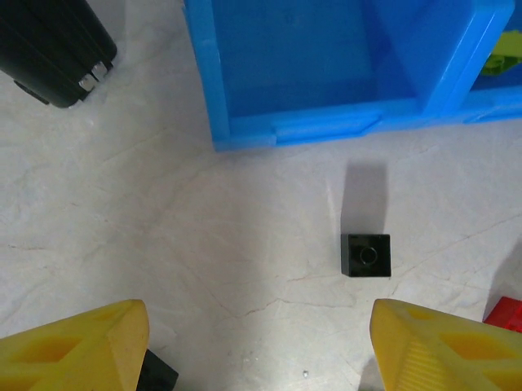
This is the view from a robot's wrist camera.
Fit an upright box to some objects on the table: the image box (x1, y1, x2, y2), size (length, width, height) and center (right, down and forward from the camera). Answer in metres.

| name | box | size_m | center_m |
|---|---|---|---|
| small black cube | [341, 235, 392, 277] | [0.034, 0.030, 0.023] | [0.078, 0.045, 0.247] |

